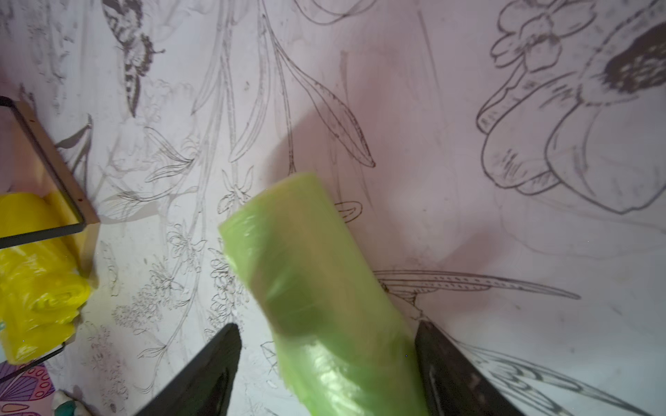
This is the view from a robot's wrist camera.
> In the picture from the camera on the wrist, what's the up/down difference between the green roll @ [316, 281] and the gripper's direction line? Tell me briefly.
Shift 0.02 m up to line up.
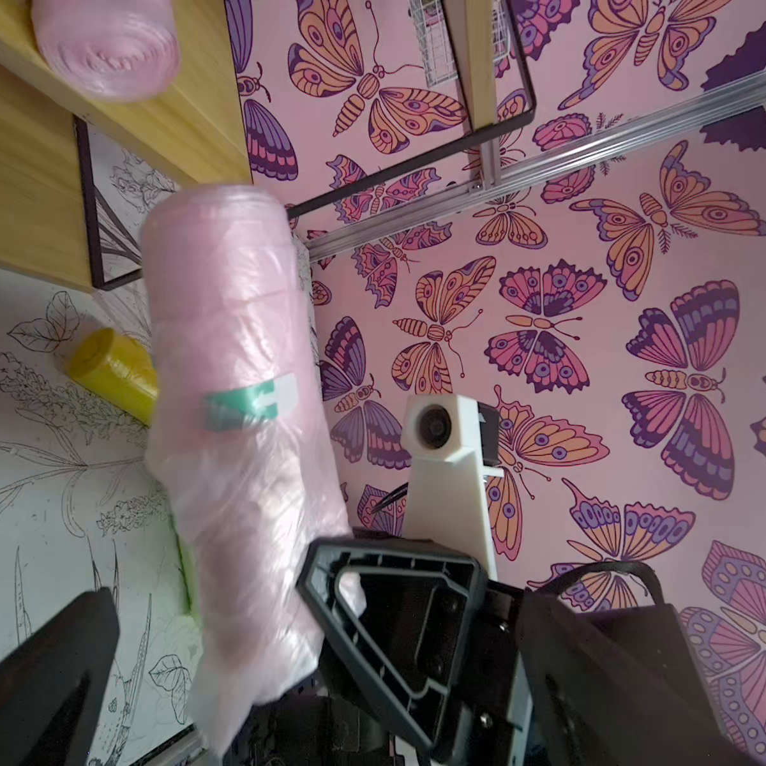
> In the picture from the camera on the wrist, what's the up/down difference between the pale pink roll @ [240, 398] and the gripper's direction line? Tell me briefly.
Shift 0.03 m up to line up.
